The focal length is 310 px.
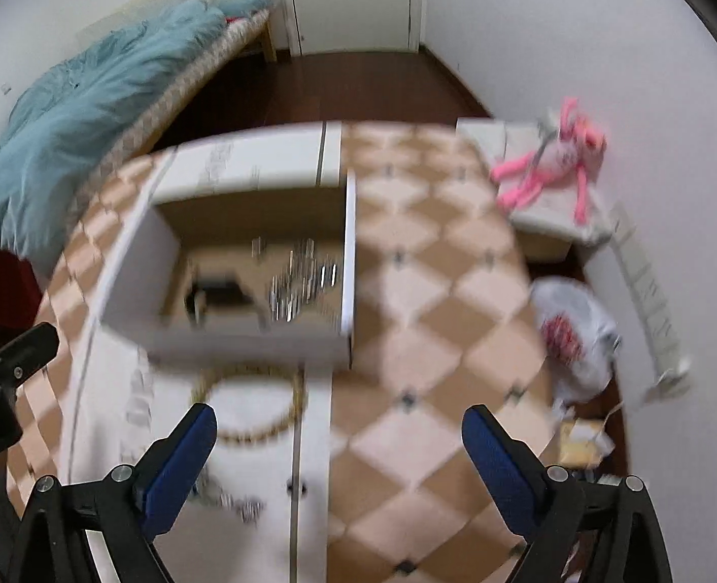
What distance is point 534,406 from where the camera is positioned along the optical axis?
0.653 feet

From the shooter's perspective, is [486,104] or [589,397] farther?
[486,104]

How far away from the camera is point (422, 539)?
155 mm

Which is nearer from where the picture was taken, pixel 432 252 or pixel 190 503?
pixel 190 503

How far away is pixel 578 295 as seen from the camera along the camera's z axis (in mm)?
595

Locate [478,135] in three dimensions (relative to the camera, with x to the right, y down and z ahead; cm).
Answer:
(36.2, -47.0, 80.1)

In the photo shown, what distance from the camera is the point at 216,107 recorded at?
1395mm

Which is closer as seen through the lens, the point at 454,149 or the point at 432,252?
the point at 432,252

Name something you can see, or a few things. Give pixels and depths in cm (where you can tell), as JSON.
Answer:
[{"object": "open cardboard box", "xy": [219, 340], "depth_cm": 17.5}, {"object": "gold beaded necklace", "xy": [252, 403]}, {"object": "white plastic bag", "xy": [575, 335], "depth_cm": 50.1}, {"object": "checkered tablecloth", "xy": [422, 360], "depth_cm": 22.1}, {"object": "pink plush toy", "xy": [552, 170], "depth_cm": 64.6}, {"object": "white cloth runner", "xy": [260, 558], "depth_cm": 14.5}]

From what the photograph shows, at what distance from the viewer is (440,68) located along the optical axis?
158.5 cm

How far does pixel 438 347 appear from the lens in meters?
0.226

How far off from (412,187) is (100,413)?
0.380 metres

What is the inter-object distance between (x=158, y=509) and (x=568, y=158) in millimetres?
886

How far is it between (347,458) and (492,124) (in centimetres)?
98.7

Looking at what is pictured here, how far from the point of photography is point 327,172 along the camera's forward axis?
331mm

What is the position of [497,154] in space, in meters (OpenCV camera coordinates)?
(0.399, -0.397, 0.769)

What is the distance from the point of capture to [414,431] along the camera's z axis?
19.5 centimetres

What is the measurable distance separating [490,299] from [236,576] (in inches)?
11.56
